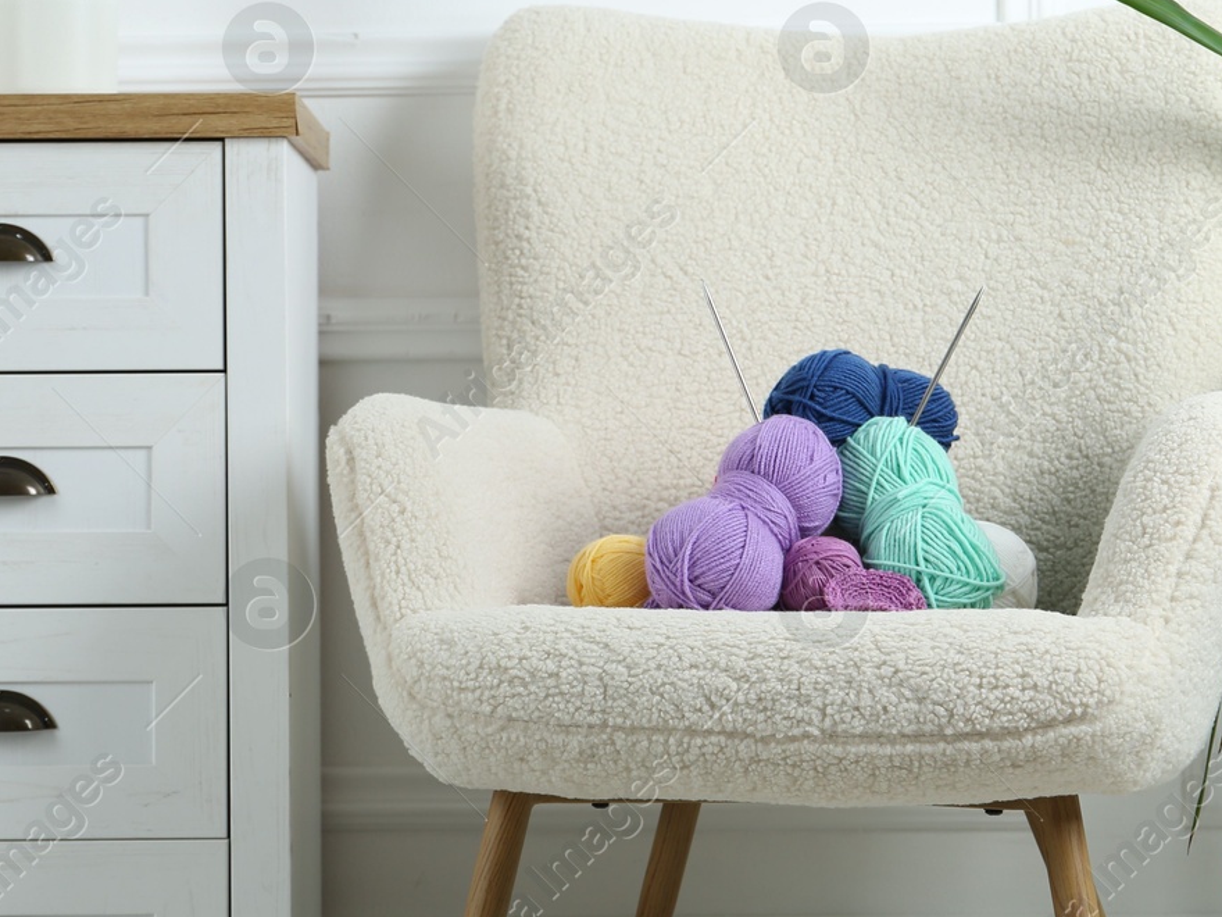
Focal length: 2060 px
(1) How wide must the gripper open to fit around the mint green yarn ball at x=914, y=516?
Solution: 0.09 m
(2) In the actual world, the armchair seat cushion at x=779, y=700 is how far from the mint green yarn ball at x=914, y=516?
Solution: 0.25 m
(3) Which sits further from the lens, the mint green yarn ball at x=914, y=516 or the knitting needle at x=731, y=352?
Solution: The knitting needle
